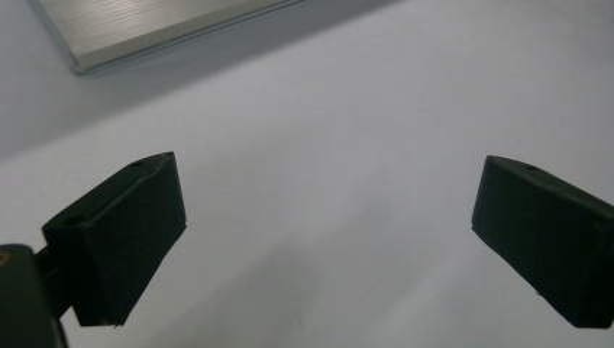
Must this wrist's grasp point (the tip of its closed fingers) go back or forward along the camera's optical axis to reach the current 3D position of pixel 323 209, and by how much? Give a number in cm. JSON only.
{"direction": "forward", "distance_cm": 4.6}

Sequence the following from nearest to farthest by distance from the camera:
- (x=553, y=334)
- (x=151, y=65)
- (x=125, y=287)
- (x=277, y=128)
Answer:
1. (x=125, y=287)
2. (x=553, y=334)
3. (x=277, y=128)
4. (x=151, y=65)

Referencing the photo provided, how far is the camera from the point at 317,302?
13.1cm

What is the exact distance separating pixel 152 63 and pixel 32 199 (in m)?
0.11

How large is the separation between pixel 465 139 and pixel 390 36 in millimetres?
111

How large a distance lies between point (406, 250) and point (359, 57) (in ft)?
0.49

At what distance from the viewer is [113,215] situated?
0.07m

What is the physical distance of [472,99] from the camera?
0.709 feet

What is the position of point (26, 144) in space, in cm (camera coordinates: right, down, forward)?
(-15.0, -1.6, 16.6)

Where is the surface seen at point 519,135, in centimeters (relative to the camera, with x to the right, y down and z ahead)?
(13.6, -2.5, 20.0)

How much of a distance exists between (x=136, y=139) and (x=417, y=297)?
0.17 meters

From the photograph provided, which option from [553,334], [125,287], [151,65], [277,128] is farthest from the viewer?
[151,65]

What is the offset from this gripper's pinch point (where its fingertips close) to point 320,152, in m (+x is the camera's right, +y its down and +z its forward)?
(-0.002, -0.014, 0.067)

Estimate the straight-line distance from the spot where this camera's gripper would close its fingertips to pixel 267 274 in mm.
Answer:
56

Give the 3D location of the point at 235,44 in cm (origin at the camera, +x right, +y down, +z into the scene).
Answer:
(-5.3, -9.6, 23.0)

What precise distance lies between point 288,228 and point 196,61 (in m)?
0.14

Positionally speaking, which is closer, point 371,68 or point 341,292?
point 341,292

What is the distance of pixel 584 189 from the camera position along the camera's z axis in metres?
0.18

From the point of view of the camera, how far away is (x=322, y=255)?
144 mm

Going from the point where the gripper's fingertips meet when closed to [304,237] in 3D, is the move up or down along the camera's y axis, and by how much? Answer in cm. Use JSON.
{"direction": "down", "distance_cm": 2.8}

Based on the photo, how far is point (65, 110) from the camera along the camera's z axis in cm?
18.2

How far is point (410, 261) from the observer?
0.14 metres

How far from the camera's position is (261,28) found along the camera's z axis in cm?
24.4

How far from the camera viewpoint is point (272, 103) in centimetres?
19.8

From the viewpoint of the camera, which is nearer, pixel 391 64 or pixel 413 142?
pixel 413 142

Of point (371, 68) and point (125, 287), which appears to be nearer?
point (125, 287)
